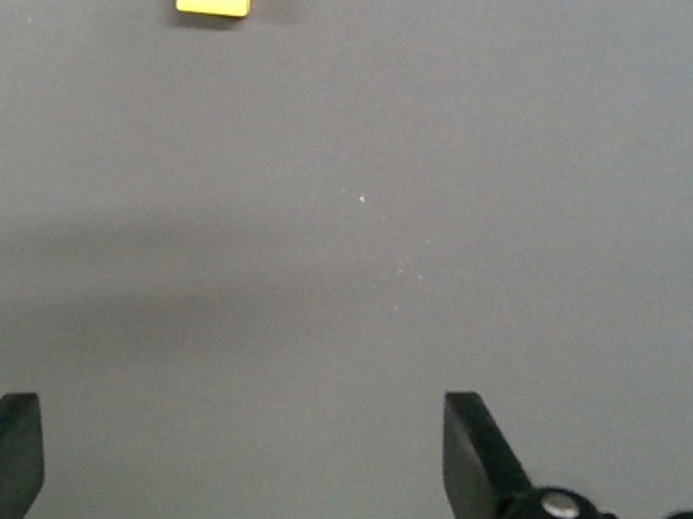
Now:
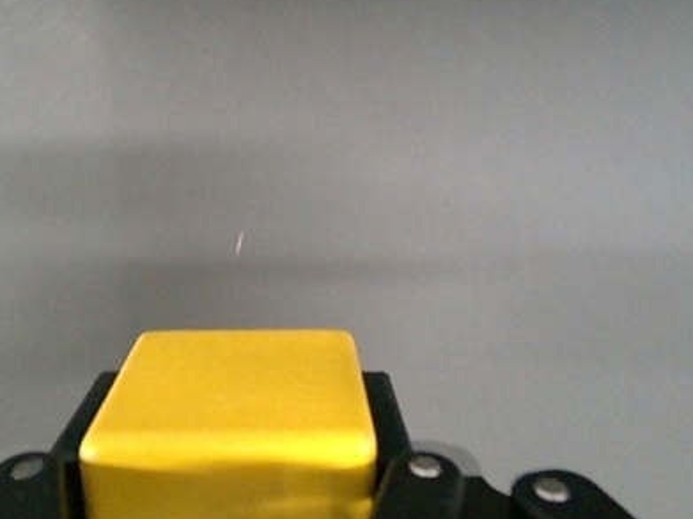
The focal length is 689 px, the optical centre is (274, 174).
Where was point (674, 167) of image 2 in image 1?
out of view
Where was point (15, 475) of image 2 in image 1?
on the gripper
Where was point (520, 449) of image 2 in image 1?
[356, 97]
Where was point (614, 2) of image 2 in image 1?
out of view
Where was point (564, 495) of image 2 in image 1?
on the gripper
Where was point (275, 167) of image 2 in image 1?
out of view
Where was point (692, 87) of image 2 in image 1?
out of view
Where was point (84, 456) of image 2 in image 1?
moved
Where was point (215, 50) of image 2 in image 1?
out of view
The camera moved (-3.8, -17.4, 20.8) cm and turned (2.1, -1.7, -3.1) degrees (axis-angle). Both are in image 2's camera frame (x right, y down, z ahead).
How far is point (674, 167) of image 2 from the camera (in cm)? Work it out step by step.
In image 1: out of view, so can't triangulate
Depth by eye ~ 31.1 cm
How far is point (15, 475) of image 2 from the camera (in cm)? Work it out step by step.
In image 1: it moves with the camera, so can't triangulate
Depth by eye ~ 11.4 cm
